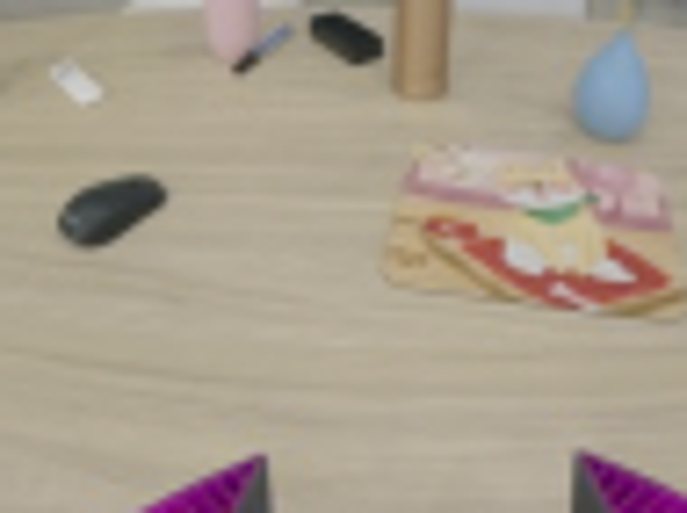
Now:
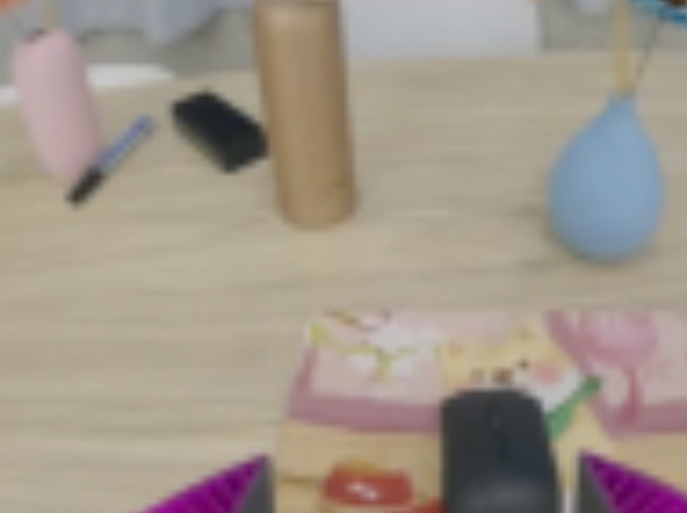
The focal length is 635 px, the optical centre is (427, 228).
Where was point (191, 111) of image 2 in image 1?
[323, 25]
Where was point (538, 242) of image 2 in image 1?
[565, 123]
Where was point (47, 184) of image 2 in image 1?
[211, 60]
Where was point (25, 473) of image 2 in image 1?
[216, 213]
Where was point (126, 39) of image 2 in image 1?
out of view
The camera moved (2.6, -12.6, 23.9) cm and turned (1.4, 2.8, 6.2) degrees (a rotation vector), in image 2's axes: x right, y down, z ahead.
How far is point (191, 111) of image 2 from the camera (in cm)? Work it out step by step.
Match in image 1: (323, 25)
Lens distortion: too large to triangulate
Depth ≈ 58.7 cm
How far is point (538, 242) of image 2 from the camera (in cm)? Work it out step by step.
Match in image 1: (565, 123)
Lens distortion: small
Without the rotation = (565, 123) rotated by (-1.4, -2.8, -6.2) degrees = (521, 127)
Parallax in y = 127 − 242 = -115 px
Pixels from centre = 127 − 228 = -101 px
Depth = (focal length × move down − pixels from centre × move ahead) ÷ parallax = (635 × (-12.6) − (-101) × 23.9) ÷ (-115) = (-8001 − (-2413.9)) ÷ (-115) = -5587.1 ÷ (-115) = 48.6 cm
